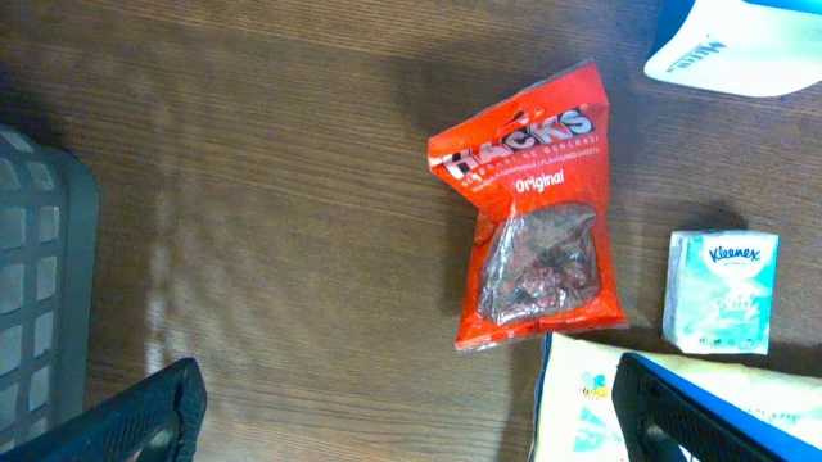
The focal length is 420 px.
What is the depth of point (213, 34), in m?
0.278
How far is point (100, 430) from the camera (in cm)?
6.4
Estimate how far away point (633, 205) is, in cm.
27.3
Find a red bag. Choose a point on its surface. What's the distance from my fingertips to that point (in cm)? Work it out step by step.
Where the fingertips would meet: pixel (407, 379), depth: about 9.5 cm
Red bag: pixel (520, 158), depth: about 22.4 cm
Ahead = object depth - fingertip depth = 22.4 - 9.5 = 12.9 cm
Right of the fingertips: about 5.9 cm
Down from the fingertips: about -7.3 cm
Distance = sqrt(ahead^2 + right^2 + down^2) = sqrt(12.9^2 + 5.9^2 + (-7.3)^2) = 16.0 cm
